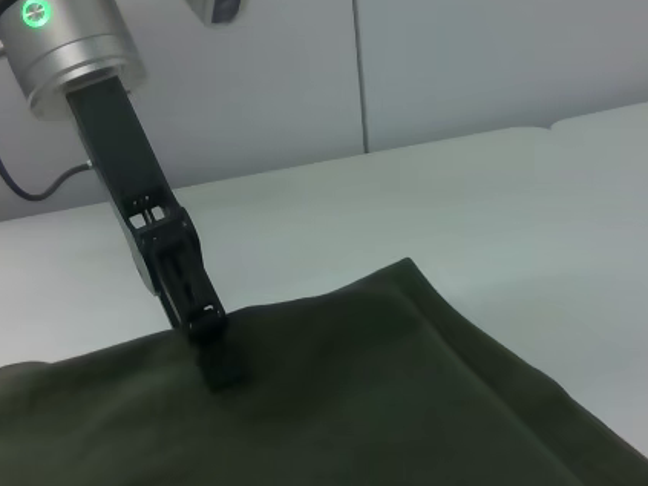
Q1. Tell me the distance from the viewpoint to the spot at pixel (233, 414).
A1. Approximately 43.7 centimeters.

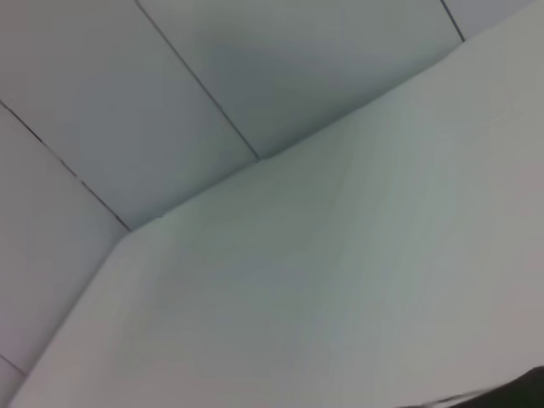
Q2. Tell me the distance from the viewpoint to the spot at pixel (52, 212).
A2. Approximately 103.0 centimeters.

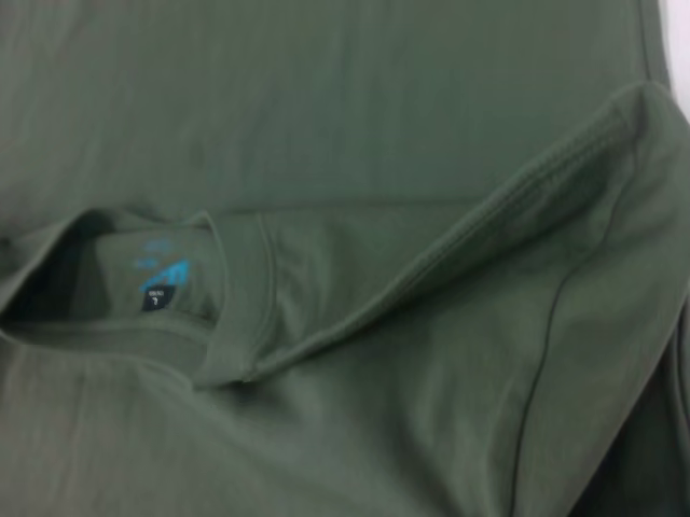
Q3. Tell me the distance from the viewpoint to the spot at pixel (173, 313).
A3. Approximately 33.2 centimeters.

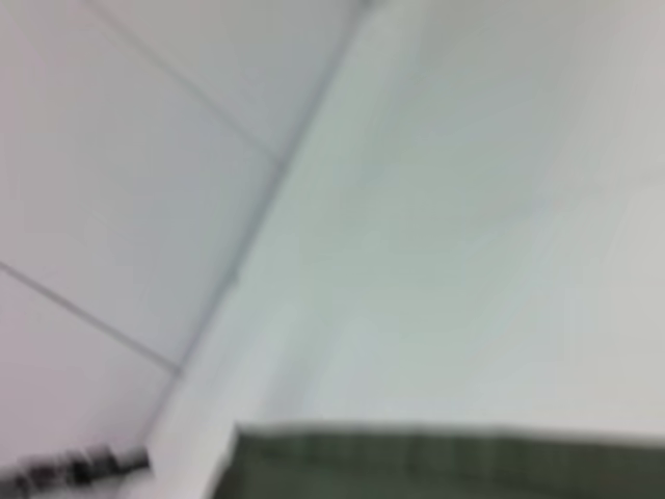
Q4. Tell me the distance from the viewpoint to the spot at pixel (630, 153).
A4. Approximately 46.3 centimeters.

